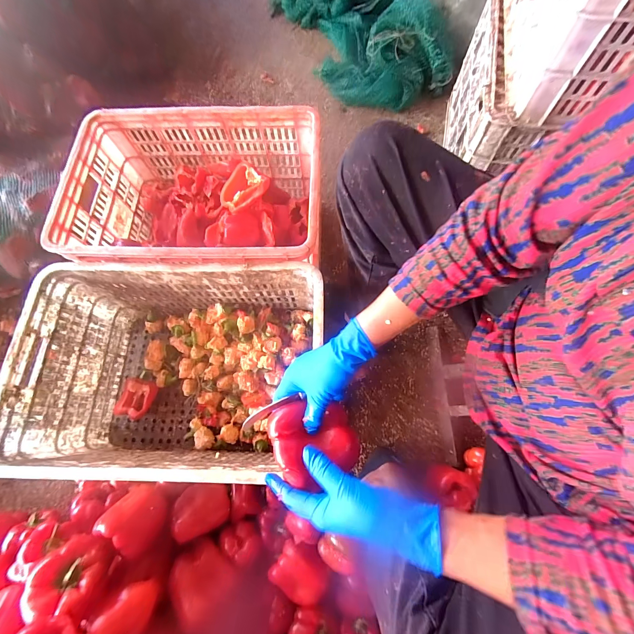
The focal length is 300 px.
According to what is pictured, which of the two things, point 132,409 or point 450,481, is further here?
point 132,409

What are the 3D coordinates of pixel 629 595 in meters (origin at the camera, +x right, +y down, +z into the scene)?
(0.235, 0.209, 0.228)

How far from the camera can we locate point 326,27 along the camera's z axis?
1.12 metres

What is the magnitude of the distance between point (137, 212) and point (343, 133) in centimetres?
68.6

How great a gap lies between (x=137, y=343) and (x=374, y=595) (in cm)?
73.5

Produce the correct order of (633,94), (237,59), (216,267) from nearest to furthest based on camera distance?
1. (633,94)
2. (216,267)
3. (237,59)

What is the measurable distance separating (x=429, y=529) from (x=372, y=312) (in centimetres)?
22.0

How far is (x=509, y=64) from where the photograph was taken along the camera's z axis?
65.0 centimetres

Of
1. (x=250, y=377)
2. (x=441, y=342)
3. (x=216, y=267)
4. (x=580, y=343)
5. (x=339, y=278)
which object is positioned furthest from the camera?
(x=339, y=278)

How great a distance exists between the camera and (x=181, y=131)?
693 millimetres

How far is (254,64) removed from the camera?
111.5 cm

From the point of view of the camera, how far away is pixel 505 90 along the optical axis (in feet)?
2.09

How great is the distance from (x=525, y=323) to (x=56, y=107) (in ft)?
4.06

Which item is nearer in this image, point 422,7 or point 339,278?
point 339,278

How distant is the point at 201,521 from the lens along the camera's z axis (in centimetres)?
56.2

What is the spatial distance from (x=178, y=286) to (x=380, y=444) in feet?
1.83

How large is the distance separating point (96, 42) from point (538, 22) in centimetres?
125.3

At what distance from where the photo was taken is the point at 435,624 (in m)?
0.32

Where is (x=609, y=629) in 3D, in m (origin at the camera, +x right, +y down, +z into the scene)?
(0.218, 0.233, 0.226)

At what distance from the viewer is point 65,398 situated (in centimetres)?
60.6

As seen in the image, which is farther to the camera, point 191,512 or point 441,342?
point 441,342

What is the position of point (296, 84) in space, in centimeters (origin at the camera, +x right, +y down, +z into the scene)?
(-7.4, -82.7, 108.0)

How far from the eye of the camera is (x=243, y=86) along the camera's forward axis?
41.72 inches
